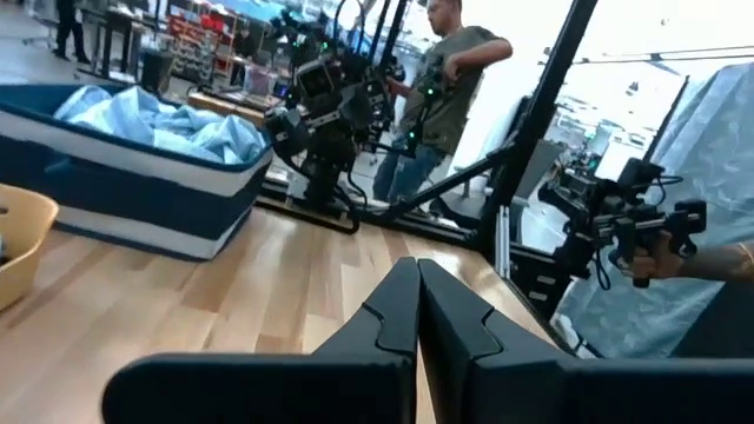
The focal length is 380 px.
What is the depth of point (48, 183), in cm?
39.8
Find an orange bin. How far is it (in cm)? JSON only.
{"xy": [27, 207], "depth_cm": 31.0}
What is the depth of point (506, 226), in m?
0.790
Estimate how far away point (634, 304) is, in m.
3.195
